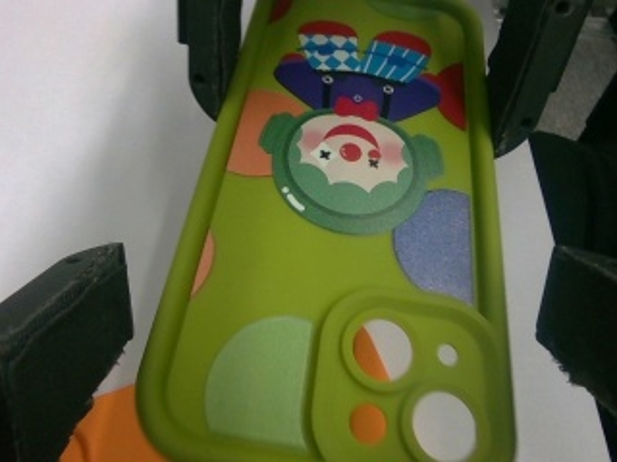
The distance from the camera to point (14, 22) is 9 in.
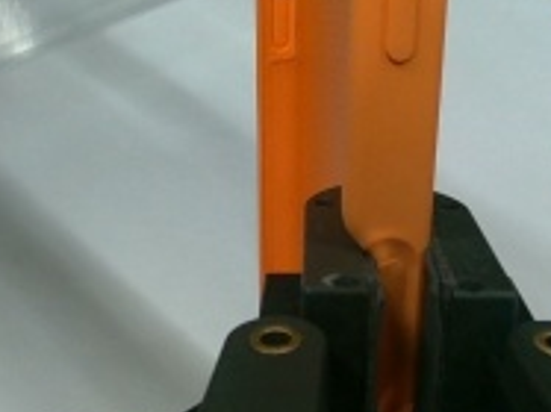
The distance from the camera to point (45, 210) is 9 in.
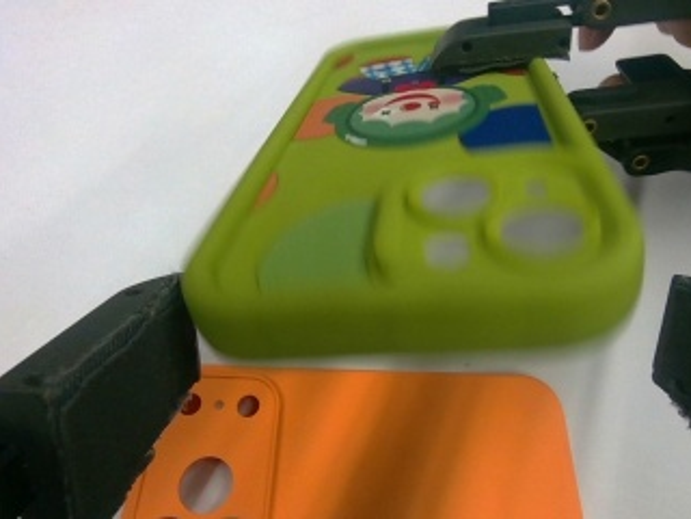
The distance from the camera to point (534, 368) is 8 in.
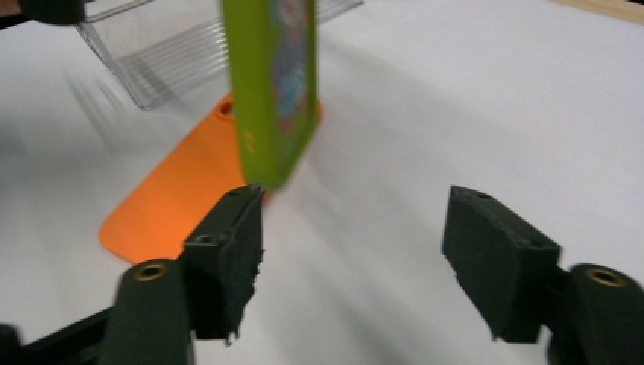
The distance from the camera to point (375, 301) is 6 in.
